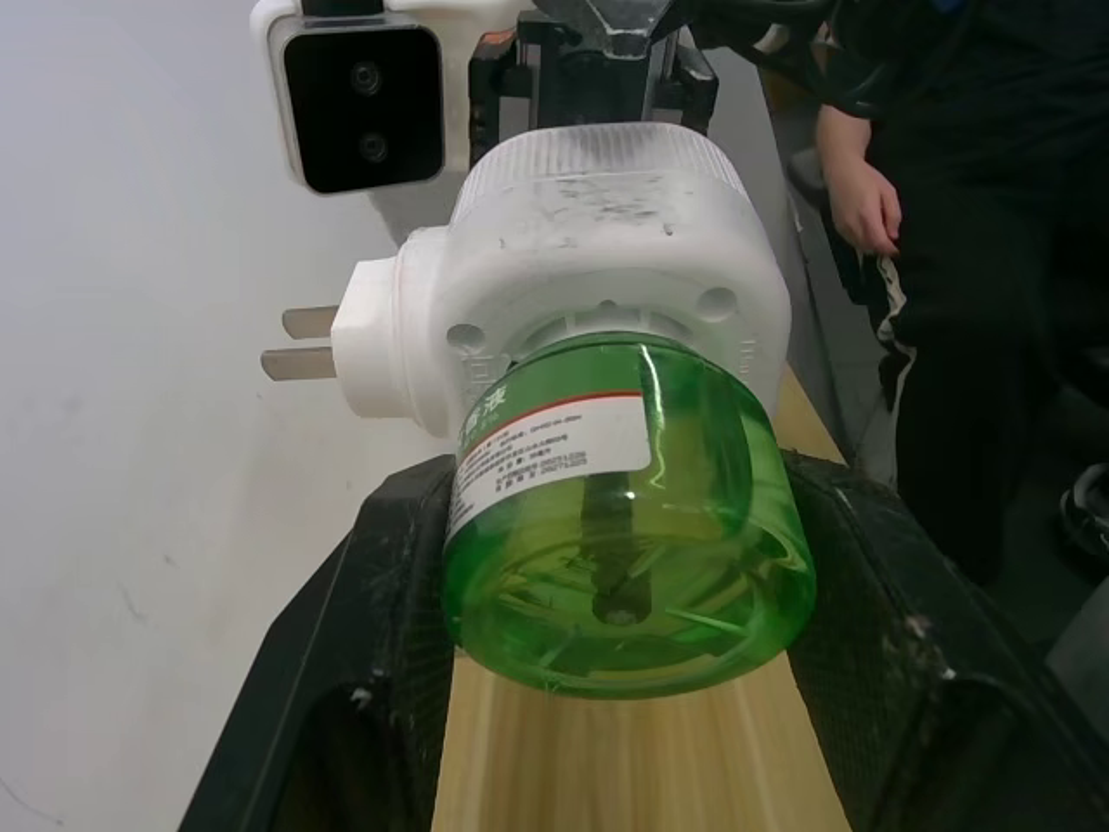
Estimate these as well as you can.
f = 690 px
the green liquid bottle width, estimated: 4 centimetres
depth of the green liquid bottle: 7 centimetres
